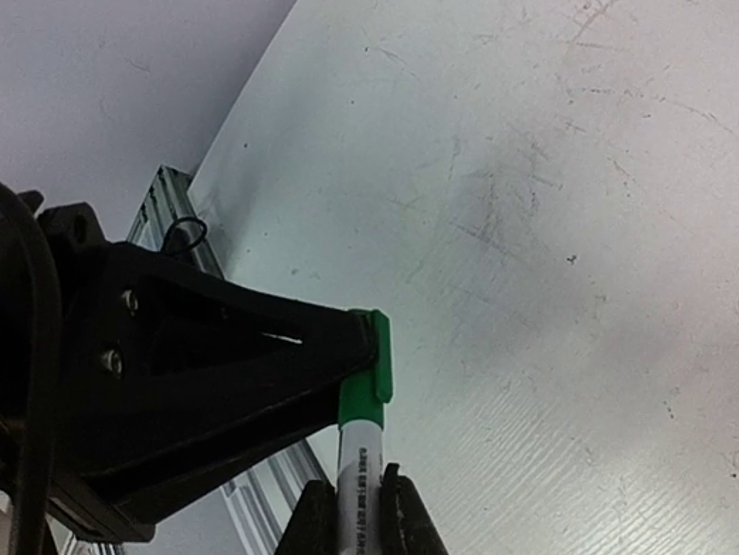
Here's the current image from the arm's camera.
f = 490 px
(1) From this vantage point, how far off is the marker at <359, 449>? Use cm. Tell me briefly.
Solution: Along the camera's viewing axis, the marker at <359, 449> is 10.4 cm out.
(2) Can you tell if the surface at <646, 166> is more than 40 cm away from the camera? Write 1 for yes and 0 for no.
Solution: 0
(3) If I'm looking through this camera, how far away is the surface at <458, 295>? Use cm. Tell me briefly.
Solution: Looking through the camera, the surface at <458, 295> is about 26.8 cm away.
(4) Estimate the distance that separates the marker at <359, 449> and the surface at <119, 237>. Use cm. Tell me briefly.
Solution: The distance from the marker at <359, 449> to the surface at <119, 237> is 59.2 cm.
